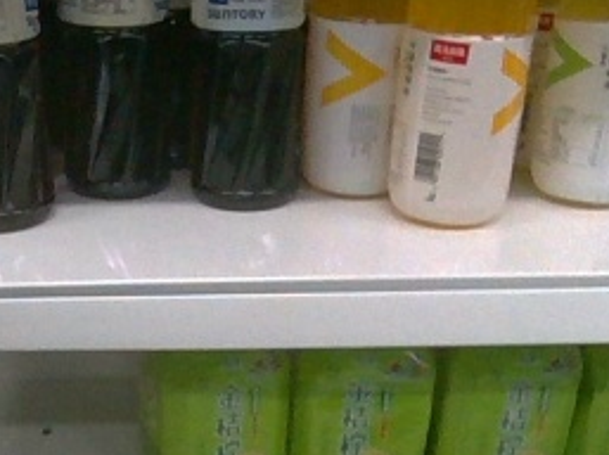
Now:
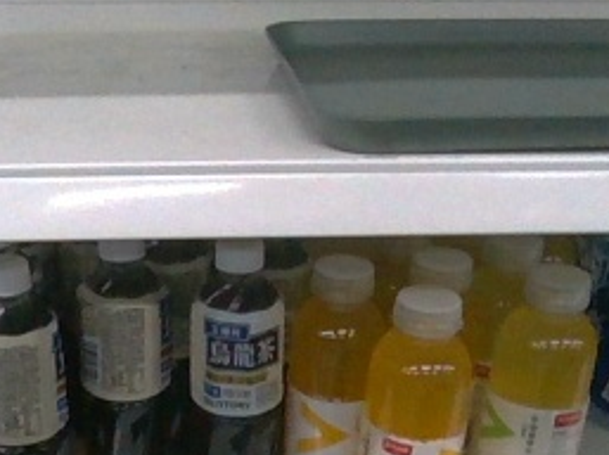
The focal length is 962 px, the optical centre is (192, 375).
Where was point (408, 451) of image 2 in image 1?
[464, 53]
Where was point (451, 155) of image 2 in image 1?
out of view
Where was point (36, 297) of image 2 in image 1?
out of view
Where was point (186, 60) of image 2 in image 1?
out of view
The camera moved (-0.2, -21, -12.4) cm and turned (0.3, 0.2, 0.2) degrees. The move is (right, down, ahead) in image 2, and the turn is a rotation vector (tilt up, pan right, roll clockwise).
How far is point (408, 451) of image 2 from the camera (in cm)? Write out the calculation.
Same point in image 1: (464, 53)
Lens distortion: small
Corrected for the turn = (464, 53) rotated by (-0.3, -0.2, -0.2) degrees = (459, 58)
Disparity in y = 58 - 451 = -393 px
Pixels from centre = 58 - 375 = -317 px
Depth = (focal length · move down - pixels from centre · move ahead) / disparity = (962 · (-21) - (-317) · (-12.4)) / (-393) = (-20202 - 3930.8) / (-393) = -24132.8 / (-393) = 61.4 cm
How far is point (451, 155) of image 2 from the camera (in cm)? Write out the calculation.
Same point in image 1: out of view, so can't triangulate
Estimated depth ≈ 45.4 cm
